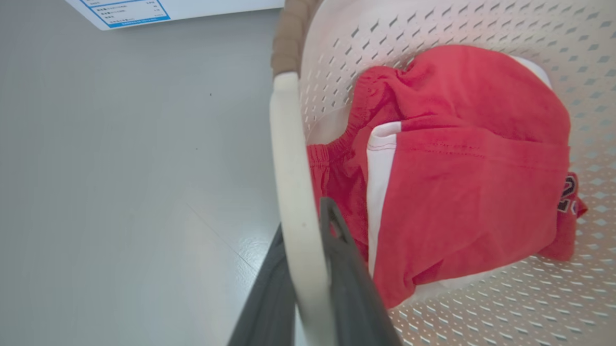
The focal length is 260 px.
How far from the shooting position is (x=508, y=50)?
194 millimetres

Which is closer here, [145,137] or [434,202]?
[434,202]

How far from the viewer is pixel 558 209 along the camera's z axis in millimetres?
193

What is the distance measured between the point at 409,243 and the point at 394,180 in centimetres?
4.3

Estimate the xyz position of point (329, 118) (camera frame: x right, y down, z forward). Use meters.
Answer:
(0.018, -0.046, 0.212)

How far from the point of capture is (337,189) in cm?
19.6

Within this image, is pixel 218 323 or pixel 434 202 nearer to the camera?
pixel 434 202

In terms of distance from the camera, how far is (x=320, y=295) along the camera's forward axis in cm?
6.8

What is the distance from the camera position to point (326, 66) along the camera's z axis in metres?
0.166

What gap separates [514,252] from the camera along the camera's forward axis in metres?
0.171

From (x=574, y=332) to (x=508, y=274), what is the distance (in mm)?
60

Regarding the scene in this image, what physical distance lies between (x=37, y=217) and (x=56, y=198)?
22 mm

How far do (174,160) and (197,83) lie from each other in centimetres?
7.4

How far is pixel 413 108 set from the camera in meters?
0.174

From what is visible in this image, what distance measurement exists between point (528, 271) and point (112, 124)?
387mm

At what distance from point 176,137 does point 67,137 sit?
0.095m

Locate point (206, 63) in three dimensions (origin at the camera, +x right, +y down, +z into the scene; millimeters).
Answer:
(-96, -104, 238)

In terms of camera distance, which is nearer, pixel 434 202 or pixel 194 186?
pixel 434 202

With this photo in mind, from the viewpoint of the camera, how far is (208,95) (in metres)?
0.238

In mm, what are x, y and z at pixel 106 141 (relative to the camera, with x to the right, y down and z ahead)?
(-182, -28, 231)

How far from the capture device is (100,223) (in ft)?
0.753
